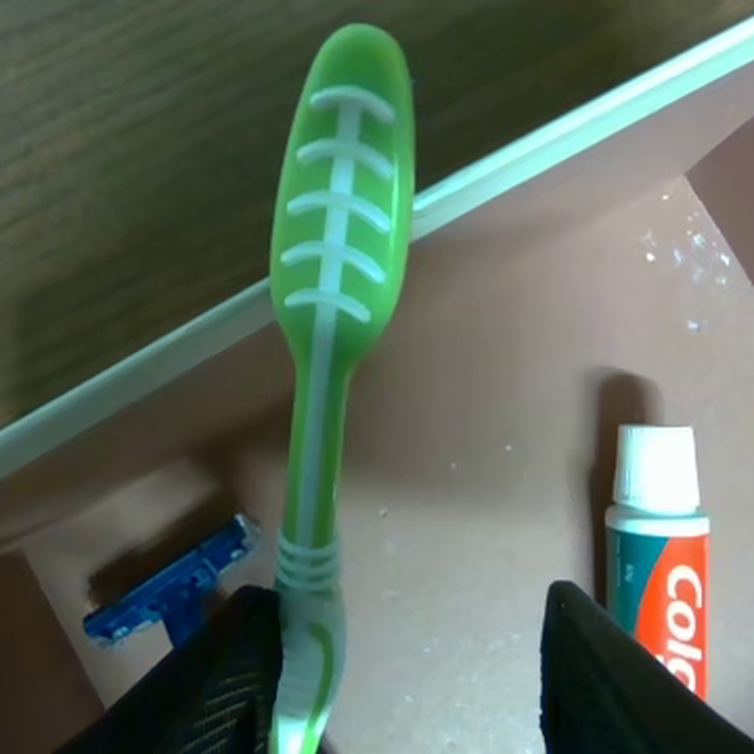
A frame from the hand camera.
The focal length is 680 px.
Input: With sorted(objs, key=lambda o: o.x), would the toothpaste appear after or before a detection at the image's centre column?
Output: after
Input: Trimming one side off the image so that the toothpaste stays in, which side goes, the right or left?
Output: left
